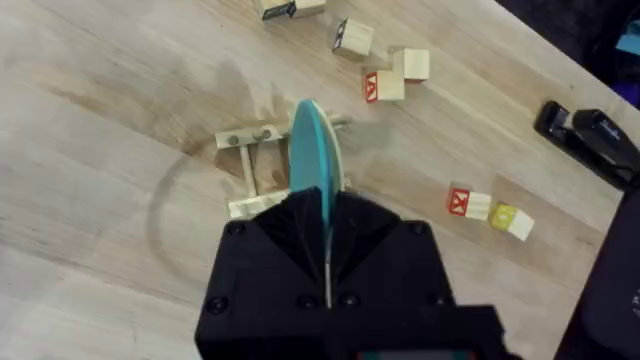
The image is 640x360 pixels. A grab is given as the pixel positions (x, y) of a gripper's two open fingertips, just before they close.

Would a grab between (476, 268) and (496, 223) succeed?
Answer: No

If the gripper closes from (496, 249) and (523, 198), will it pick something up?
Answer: Yes

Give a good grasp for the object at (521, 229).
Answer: [[509, 248], [510, 189]]

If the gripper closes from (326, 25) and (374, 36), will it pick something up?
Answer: Yes

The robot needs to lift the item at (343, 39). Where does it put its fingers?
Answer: [[325, 34], [371, 52]]

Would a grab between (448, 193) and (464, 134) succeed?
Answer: No

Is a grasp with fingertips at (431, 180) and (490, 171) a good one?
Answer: No

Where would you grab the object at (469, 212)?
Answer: [[434, 207], [492, 196]]

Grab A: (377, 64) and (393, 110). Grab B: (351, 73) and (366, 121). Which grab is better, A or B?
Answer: A

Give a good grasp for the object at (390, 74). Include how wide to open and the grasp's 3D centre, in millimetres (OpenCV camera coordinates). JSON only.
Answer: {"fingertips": [[390, 46], [399, 109]], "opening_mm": 68, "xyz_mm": [76, -105, 398]}

